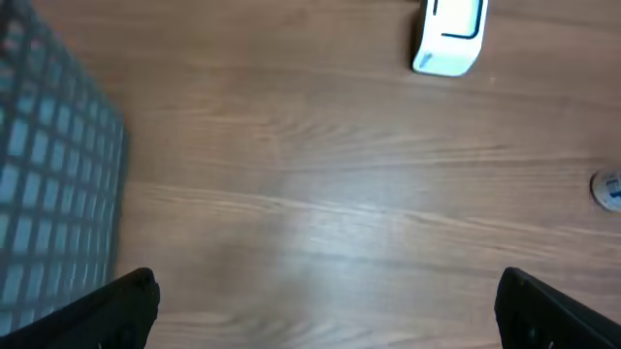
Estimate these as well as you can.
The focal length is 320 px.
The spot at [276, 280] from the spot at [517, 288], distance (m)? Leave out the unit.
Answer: 0.377
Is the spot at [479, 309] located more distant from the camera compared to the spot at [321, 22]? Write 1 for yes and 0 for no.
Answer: 0
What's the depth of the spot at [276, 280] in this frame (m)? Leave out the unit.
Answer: 0.420
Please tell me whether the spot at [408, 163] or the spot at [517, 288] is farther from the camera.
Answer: spot at [408, 163]
